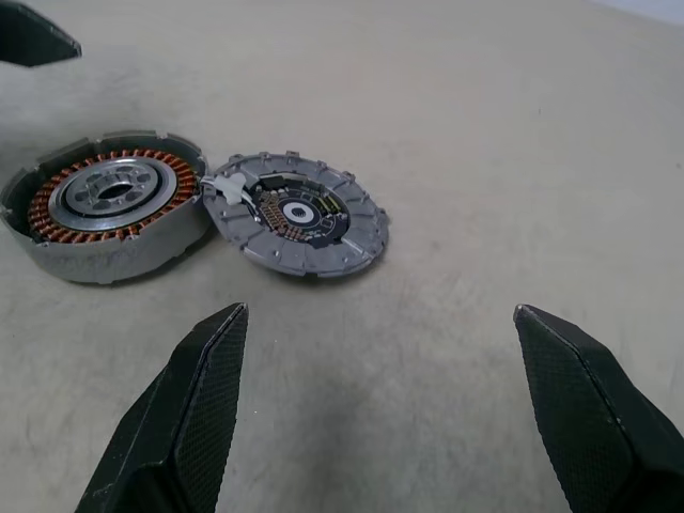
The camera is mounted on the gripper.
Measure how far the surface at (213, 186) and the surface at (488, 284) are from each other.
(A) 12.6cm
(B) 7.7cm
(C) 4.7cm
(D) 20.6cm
A
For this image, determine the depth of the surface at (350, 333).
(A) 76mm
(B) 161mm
B
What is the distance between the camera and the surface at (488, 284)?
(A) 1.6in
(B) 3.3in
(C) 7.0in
C
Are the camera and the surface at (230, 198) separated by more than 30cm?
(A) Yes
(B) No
B
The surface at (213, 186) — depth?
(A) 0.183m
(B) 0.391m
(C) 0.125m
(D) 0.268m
A
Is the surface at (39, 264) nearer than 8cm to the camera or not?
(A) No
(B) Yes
A
